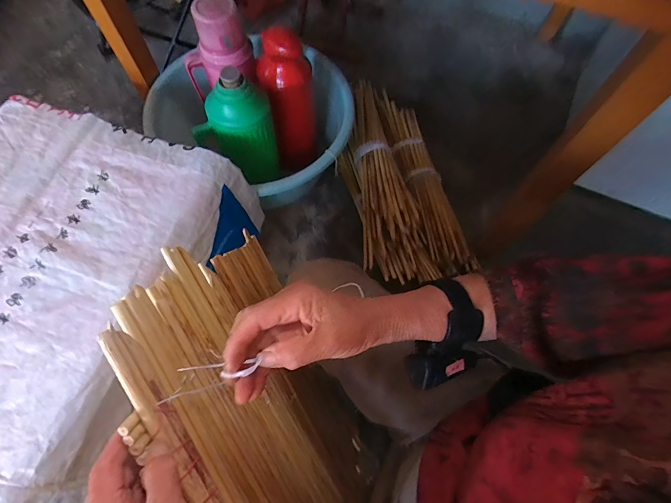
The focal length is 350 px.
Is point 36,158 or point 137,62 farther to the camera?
point 137,62

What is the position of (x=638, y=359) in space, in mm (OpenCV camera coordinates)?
(195, 69, 223)

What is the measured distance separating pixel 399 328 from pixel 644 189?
2.533 ft

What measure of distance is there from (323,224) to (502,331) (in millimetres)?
617

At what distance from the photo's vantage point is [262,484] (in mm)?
344

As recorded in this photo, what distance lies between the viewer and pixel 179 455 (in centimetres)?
26.7

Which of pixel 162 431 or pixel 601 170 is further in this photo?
pixel 601 170

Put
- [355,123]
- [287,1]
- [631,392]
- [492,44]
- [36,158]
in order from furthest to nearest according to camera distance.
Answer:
[287,1]
[492,44]
[355,123]
[36,158]
[631,392]

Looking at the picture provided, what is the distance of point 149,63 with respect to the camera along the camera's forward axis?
77.0 cm

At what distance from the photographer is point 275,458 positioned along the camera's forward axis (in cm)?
38.6

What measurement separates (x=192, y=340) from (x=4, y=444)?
1.083 ft

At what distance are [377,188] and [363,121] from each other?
0.205 metres

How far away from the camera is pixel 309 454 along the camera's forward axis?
46.5 centimetres

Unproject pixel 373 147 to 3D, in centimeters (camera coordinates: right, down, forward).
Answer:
(9.3, -25.3, 84.3)

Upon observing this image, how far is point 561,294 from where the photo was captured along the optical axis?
0.302 meters

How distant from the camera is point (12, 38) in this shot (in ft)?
3.566

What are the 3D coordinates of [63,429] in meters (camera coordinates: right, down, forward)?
(-0.354, 0.233, 0.454)

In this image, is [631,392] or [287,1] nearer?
[631,392]

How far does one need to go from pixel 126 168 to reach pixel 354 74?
0.916 meters

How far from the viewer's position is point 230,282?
46.5 centimetres

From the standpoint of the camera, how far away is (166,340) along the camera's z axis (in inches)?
12.17

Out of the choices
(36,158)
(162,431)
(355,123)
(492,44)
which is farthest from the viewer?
(492,44)

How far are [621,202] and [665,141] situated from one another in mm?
319
